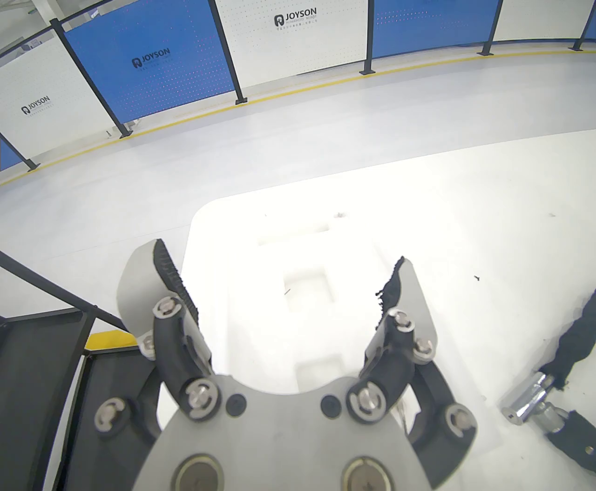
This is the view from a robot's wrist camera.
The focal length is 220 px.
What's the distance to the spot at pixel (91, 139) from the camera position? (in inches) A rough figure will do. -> 102 inches
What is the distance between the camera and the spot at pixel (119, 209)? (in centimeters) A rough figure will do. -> 164 centimeters
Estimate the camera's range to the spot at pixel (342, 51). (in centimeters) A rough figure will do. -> 223 centimeters
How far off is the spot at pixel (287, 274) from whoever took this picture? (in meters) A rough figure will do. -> 0.25 meters
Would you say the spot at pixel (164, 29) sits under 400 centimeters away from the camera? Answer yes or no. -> Yes
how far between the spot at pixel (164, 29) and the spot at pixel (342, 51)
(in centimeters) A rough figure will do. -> 176 centimeters
